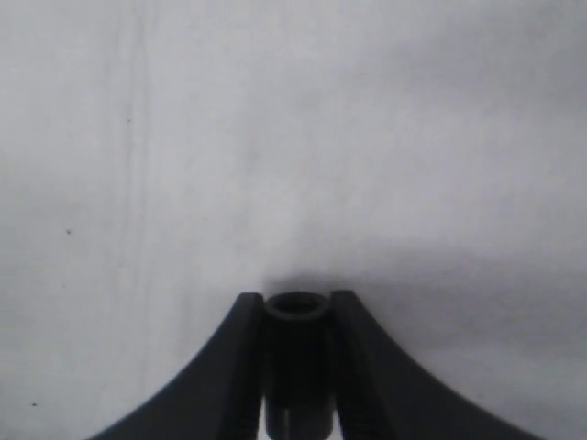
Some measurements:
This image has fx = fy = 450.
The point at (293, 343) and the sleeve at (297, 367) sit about 0.006 meters from each other.
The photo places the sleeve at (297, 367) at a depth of 0.105 meters.
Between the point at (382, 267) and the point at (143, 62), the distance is 0.090 meters.
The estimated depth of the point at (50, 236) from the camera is 0.149 meters.
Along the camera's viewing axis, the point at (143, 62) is 0.133 meters out.
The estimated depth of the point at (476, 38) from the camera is 0.111 meters.
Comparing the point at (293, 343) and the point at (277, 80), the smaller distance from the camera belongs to the point at (293, 343).
